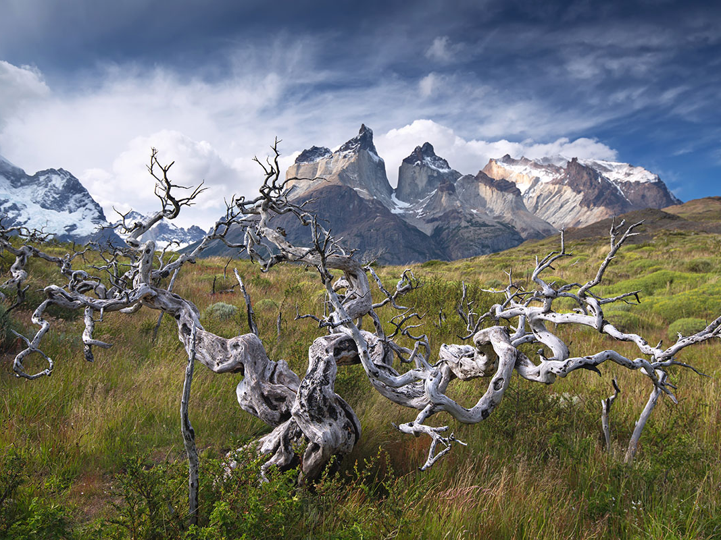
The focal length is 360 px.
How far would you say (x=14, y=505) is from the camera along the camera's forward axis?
2.36 m

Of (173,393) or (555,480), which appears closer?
(555,480)

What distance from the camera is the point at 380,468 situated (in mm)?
3081

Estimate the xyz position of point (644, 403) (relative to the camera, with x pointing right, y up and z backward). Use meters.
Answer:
(3.66, -1.73, -4.51)

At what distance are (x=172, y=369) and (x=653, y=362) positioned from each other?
5.51 m

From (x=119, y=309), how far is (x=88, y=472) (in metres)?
1.58

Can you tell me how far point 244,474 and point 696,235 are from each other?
4693 cm

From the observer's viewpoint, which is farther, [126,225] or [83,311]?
[83,311]

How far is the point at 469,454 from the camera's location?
329 cm

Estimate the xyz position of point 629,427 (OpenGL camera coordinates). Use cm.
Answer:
(300, -176, -392)

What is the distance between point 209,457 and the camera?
3055mm

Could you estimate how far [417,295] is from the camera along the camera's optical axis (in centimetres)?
924

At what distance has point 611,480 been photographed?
289 centimetres

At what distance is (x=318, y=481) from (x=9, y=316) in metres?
6.03

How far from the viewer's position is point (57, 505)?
85.1 inches

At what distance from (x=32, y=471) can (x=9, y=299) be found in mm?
5925

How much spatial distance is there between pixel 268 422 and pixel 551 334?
2391 mm

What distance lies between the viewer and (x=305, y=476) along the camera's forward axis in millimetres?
2641

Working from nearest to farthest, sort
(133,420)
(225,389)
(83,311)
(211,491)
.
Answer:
(211,491) < (133,420) < (225,389) < (83,311)

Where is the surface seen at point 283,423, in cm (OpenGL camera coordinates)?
(-63, -126, -296)

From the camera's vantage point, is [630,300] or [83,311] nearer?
[83,311]

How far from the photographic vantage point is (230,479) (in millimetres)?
2252

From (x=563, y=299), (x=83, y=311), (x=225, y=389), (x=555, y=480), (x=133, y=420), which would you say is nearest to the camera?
(x=555, y=480)
